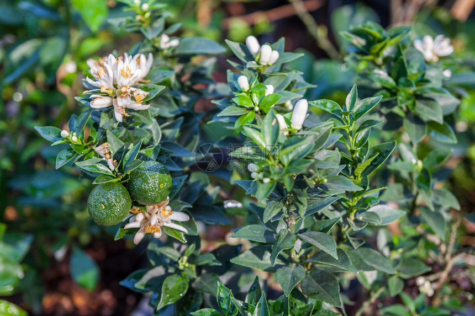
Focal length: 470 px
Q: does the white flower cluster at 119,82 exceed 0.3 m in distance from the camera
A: Nope.
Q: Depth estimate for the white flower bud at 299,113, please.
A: Depth: 23.8 cm.
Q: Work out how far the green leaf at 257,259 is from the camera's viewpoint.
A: The camera is 26.7 cm from the green leaf at 257,259.
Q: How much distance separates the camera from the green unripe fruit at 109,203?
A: About 23.1 cm from the camera.
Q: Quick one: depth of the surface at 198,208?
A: It's about 29.8 cm away.
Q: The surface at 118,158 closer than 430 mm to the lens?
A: Yep.
